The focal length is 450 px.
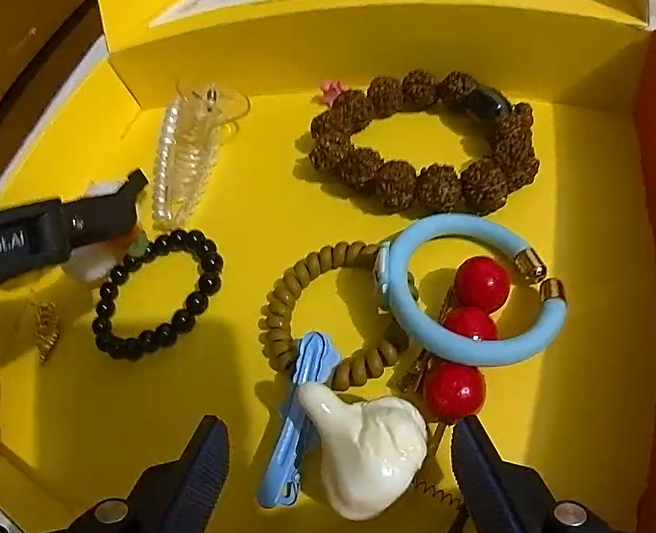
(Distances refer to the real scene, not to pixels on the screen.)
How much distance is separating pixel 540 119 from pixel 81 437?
0.257 m

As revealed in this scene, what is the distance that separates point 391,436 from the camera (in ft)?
0.351

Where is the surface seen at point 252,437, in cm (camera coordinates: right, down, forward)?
(-2.6, 5.9, 14.9)

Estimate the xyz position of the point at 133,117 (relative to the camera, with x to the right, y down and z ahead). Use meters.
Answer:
(-0.140, -0.110, 0.297)

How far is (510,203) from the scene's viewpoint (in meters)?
0.171

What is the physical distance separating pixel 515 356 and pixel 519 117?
10.5 centimetres

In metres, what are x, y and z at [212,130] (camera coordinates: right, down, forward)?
(-0.058, -0.070, 0.220)

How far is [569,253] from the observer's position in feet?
0.503

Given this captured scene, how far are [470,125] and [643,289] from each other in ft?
0.356

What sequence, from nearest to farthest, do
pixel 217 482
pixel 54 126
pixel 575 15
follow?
pixel 217 482 → pixel 575 15 → pixel 54 126

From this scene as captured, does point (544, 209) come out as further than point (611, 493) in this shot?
Yes

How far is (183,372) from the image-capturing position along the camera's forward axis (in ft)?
0.561

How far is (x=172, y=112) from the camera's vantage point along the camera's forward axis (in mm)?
231

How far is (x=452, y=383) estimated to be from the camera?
0.123 meters

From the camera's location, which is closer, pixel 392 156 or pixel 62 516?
pixel 62 516

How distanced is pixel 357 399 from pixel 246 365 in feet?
0.151

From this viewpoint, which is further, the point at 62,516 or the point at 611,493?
the point at 62,516

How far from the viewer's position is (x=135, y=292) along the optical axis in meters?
0.202

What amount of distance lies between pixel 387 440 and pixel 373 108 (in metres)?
0.157

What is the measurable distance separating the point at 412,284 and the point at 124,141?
0.233m

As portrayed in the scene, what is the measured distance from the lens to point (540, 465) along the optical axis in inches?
4.65

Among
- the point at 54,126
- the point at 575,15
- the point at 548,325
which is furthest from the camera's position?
the point at 54,126

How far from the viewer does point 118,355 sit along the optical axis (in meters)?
0.181
